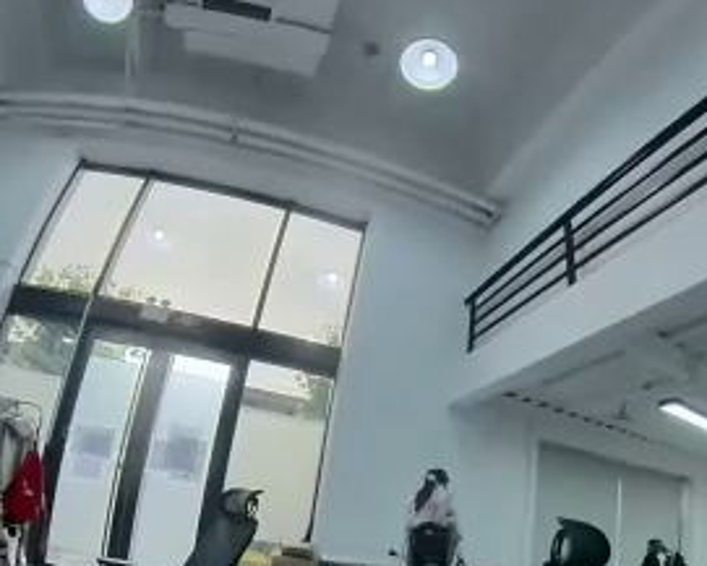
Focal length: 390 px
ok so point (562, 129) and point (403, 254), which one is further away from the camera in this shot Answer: Depth comparison of point (562, 129) and point (403, 254): the farther is point (403, 254).
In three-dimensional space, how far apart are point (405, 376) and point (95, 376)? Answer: distance from point (405, 376) to point (95, 376) is roughly 2.92 m
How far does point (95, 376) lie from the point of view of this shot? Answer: From where the picture was taken, point (95, 376) is about 3.28 m away.
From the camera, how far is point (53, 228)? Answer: The distance between the lens and point (53, 228) is 4.01 m.
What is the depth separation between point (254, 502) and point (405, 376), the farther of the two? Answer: Subtracting the depth of point (254, 502) from that of point (405, 376) gives 2.10 m.
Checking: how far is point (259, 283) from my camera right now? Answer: Along the camera's viewing axis, point (259, 283) is 4.13 m out.
